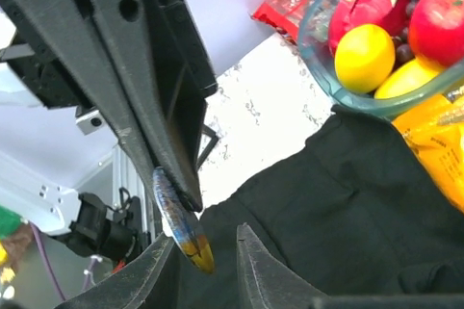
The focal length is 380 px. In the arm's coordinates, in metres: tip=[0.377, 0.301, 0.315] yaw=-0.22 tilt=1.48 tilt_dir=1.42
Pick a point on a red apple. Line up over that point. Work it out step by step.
Red apple: at (454, 19)
Going straight down, the gripper lands at: (209, 232)
Offset right in the picture ≈ 0.138 m
Offset up in the picture ≈ 0.243 m
Picture right, in the arm's axes = (cos(yaw), sin(yaw)) = (cos(-0.22), sin(-0.22)) = (0.976, -0.218)
Picture up, in the arm's axes = (-sin(yaw), cos(yaw)) = (0.218, 0.976)
Move = offset right × picture right + offset up × picture up = 0.138 × (0.976, -0.218) + 0.243 × (0.218, 0.976) = (0.188, 0.207) m
Target = tip + move = (0.377, 0.301) + (0.188, 0.207) = (0.565, 0.508) m
Length of the move = √(0.188² + 0.207²) = 0.280 m
Lined up to begin with (within 0.02 m)? 0.280 ≥ 0.02, so no
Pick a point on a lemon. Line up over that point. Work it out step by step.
Lemon: at (364, 60)
Going straight down, the gripper lands at: (209, 232)
Offset right in the picture ≈ 0.053 m
Offset up in the picture ≈ 0.275 m
Picture right, in the arm's axes = (cos(yaw), sin(yaw)) = (cos(-0.22), sin(-0.22)) = (0.976, -0.218)
Picture up, in the arm's axes = (-sin(yaw), cos(yaw)) = (0.218, 0.976)
Move = offset right × picture right + offset up × picture up = 0.053 × (0.976, -0.218) + 0.275 × (0.218, 0.976) = (0.112, 0.257) m
Target = tip + move = (0.377, 0.301) + (0.112, 0.257) = (0.489, 0.558) m
Length of the move = √(0.112² + 0.257²) = 0.280 m
Lined up to begin with (within 0.02 m)? 0.280 ≥ 0.02, so no
